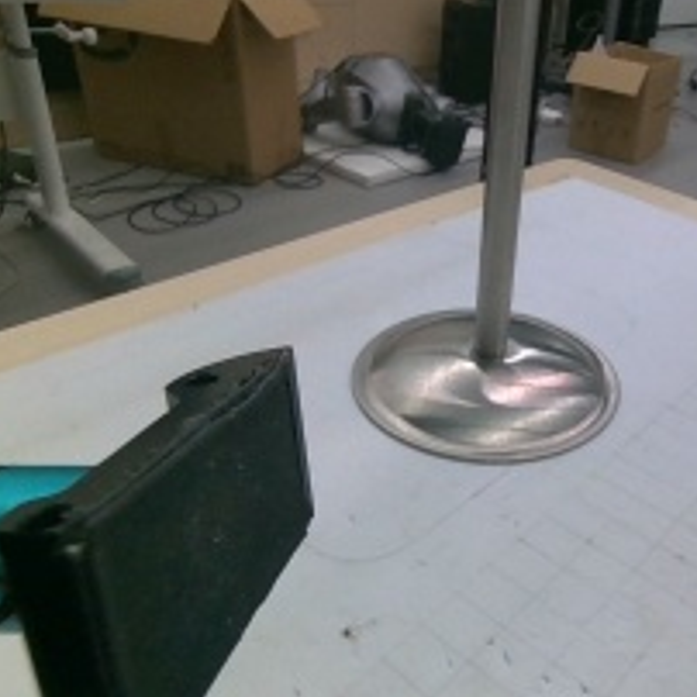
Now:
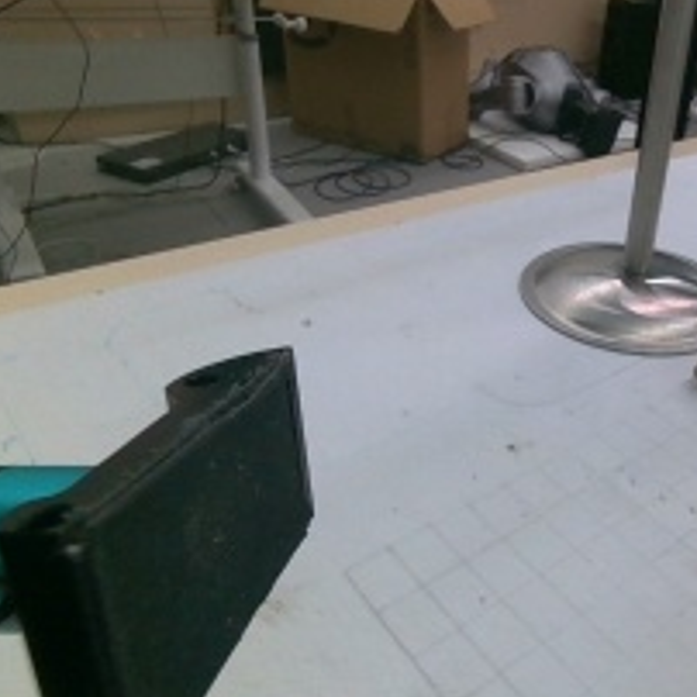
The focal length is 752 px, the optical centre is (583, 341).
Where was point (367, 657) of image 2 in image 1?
out of view
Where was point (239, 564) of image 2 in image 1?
on the gripper
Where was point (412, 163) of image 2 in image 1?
[241, 185]
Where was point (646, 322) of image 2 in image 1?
[509, 414]
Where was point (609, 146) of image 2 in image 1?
[455, 157]
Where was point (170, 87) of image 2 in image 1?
out of view
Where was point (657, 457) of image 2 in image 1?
[535, 613]
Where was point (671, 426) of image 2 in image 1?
[549, 562]
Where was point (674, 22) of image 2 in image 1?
[511, 66]
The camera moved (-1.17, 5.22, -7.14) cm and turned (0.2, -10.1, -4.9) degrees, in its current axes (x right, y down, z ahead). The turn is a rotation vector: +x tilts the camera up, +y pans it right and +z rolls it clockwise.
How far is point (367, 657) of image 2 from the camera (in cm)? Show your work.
In image 1: out of view, so can't triangulate
Estimated depth ≈ 25.8 cm
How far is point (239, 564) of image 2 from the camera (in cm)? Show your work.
In image 1: it moves with the camera, so can't triangulate
Estimated depth ≈ 7.3 cm
